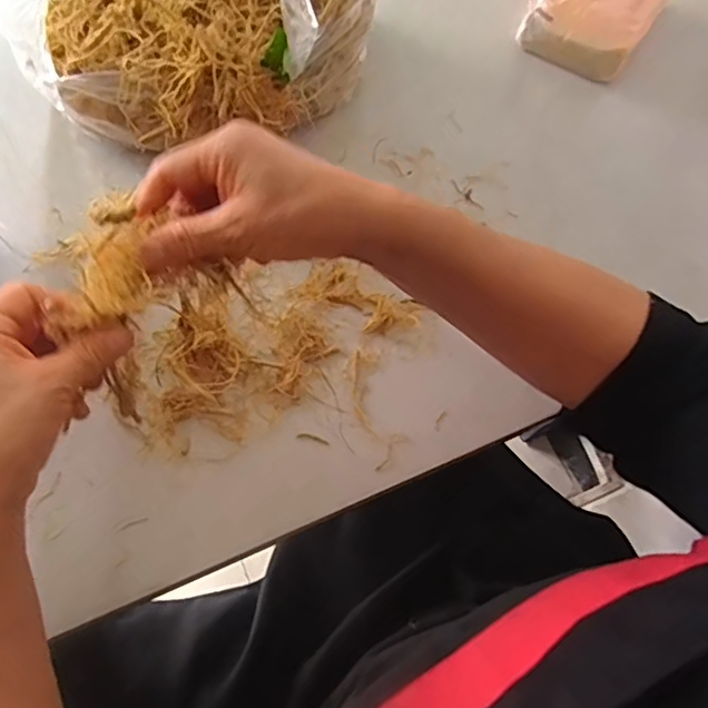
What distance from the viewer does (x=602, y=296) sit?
0.351 metres

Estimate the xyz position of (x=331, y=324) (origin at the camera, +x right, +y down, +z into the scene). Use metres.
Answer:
(-0.018, -0.020, 0.455)

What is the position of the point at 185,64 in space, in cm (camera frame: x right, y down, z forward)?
(-11.2, -19.0, 41.2)

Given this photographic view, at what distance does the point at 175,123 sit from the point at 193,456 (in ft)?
0.753

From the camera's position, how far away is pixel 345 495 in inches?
16.06

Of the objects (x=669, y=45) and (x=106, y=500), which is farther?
(x=669, y=45)

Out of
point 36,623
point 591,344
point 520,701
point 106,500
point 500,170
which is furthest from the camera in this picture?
point 500,170

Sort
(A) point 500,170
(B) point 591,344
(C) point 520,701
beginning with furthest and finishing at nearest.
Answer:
(A) point 500,170, (B) point 591,344, (C) point 520,701

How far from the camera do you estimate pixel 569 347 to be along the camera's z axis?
0.362m

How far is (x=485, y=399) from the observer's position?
1.429 ft

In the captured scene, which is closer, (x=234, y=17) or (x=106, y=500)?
(x=106, y=500)

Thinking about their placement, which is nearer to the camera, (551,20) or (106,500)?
(106,500)

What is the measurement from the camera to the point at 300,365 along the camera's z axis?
44.1 centimetres

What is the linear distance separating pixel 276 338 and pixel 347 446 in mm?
93

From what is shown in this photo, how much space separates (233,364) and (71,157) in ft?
0.865

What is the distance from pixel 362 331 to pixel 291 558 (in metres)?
0.285

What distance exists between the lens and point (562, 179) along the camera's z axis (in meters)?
0.528

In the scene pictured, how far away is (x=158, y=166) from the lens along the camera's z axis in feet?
1.090

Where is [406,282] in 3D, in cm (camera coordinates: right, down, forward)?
(2.8, -4.0, 36.1)

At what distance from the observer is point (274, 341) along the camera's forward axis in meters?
0.447

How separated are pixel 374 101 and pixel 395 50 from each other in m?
0.059

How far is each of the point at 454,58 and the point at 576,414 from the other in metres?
0.336

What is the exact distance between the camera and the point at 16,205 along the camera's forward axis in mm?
487
